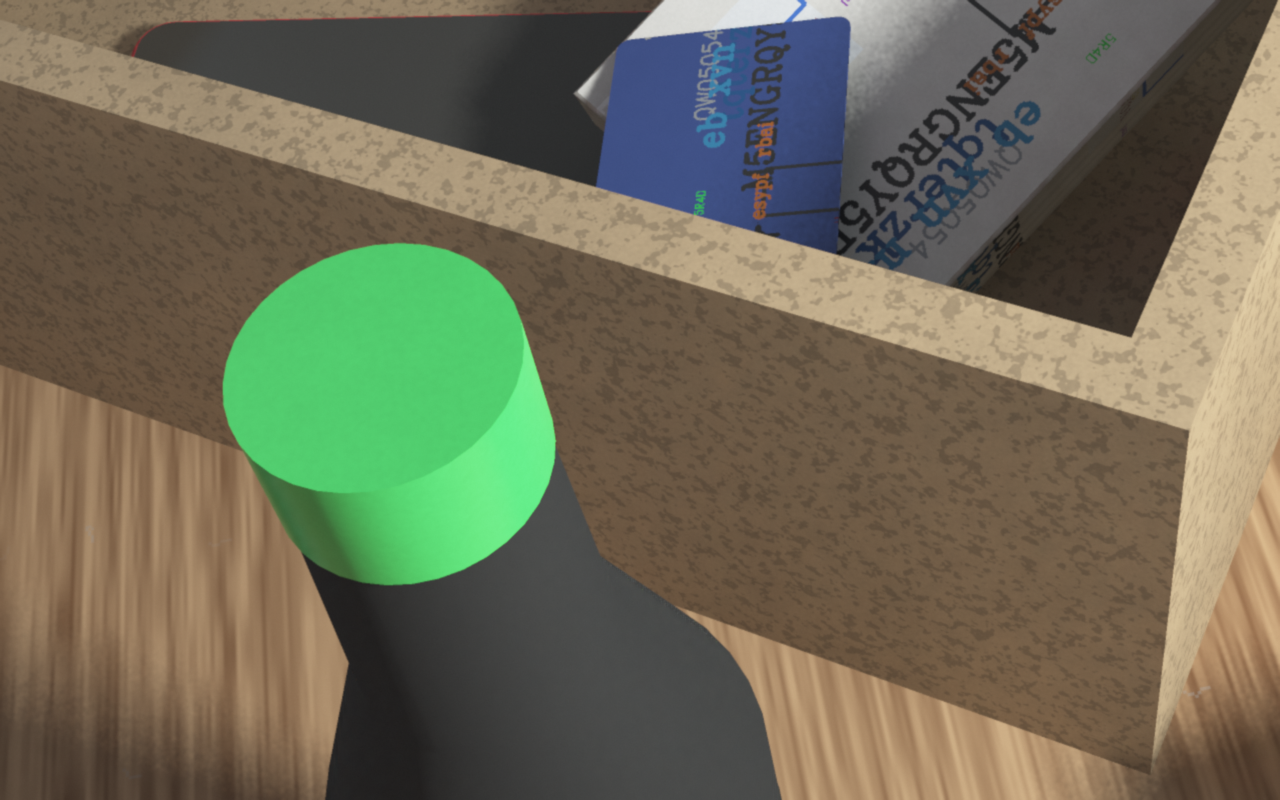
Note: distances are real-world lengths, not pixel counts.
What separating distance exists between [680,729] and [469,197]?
138mm

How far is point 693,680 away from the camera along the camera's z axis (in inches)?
10.34

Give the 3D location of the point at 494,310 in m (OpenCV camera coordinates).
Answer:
(-0.014, -0.009, 0.208)

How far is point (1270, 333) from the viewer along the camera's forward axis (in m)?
0.381

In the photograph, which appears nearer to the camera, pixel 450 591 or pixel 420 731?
pixel 450 591

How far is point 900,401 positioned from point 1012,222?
0.121 meters

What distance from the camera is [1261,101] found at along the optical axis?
1.161ft

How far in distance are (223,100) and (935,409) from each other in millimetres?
144

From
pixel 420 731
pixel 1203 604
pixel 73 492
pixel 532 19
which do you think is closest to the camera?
pixel 420 731

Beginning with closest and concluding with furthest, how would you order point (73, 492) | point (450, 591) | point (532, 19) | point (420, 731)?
point (450, 591) → point (420, 731) → point (73, 492) → point (532, 19)

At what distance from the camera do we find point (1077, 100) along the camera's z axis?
0.458 metres

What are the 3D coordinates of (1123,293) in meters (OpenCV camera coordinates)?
(0.109, -0.024, 0.480)

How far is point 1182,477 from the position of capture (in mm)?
330

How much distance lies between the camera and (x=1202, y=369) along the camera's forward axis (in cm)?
32.5

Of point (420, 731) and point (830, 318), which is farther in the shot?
point (830, 318)

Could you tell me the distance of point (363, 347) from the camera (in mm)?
208

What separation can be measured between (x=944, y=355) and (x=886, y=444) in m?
0.032

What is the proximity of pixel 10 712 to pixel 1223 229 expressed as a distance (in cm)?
27.8

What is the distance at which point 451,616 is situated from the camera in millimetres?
218

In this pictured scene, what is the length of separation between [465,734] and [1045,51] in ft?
0.902

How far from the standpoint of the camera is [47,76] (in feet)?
1.314

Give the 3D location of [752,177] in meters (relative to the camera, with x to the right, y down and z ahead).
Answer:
(0.024, -0.047, 0.452)

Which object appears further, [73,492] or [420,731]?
[73,492]
